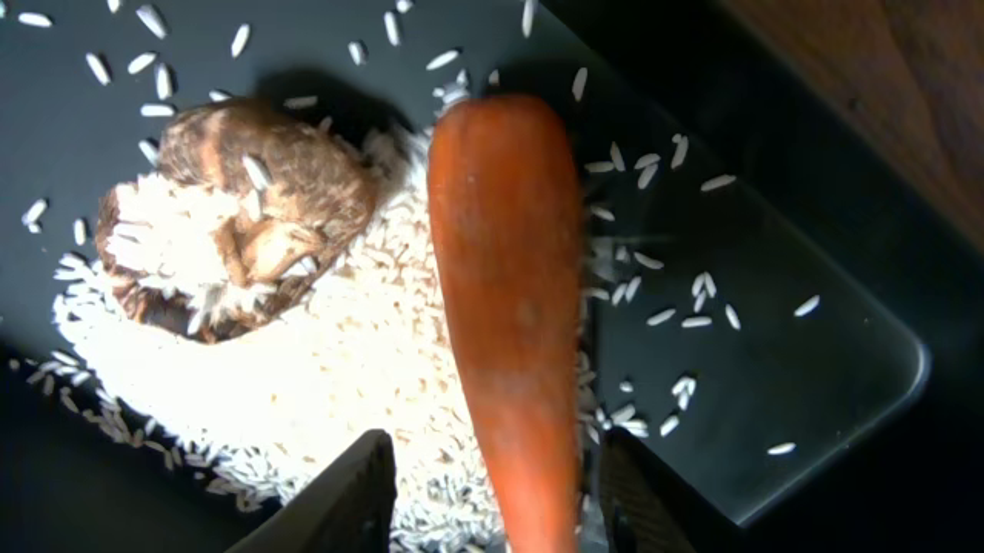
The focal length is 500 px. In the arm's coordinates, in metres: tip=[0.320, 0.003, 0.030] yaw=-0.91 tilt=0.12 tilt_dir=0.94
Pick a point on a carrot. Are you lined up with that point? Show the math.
Carrot: at (503, 174)
Spot straight below the gripper: (492, 421)
Error right in the image ≈ 0.001 m
Error up in the image ≈ 0.051 m
Image right, in the arm's axes = (cos(yaw), sin(yaw)) = (cos(-0.91), sin(-0.91)) = (0.614, -0.790)
Image up, in the arm's axes = (-sin(yaw), cos(yaw)) = (0.790, 0.614)
Move = error right × image right + error up × image up = 0.001 × (0.614, -0.790) + 0.051 × (0.790, 0.614) = (0.041, 0.031) m
Goal = tip + move = (0.320, 0.003) + (0.041, 0.031) = (0.361, 0.034) m
Length of the move = √(0.041² + 0.031²) = 0.051 m
Lined up (within 0.02 m)? 0.051 ≥ 0.02, so no
